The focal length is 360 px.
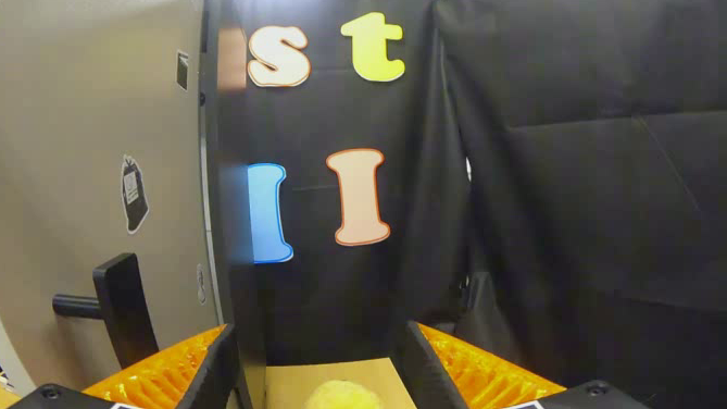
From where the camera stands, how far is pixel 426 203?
1.03 metres

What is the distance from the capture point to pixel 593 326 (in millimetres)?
551

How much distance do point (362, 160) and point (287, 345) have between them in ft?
2.19

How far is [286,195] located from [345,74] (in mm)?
445

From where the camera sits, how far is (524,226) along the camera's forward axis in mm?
771

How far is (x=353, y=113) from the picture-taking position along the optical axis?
97.7 centimetres

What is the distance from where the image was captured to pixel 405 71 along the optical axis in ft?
3.31

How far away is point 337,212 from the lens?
38.49 inches

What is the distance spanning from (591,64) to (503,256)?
567mm

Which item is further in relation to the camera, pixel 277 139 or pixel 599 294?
pixel 277 139

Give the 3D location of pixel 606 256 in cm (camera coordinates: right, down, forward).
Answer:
(47.7, 12.0, 54.5)

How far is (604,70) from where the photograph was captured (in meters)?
0.51

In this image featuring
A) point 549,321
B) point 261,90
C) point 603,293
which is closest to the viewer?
point 603,293

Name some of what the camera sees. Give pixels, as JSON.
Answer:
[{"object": "pale flat cabinet door", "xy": [90, 145]}]

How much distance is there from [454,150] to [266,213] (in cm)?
57.7

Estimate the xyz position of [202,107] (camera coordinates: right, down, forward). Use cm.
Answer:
(-19.7, -13.6, 37.6)

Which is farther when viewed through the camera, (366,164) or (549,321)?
(366,164)

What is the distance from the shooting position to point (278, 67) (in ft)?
2.96
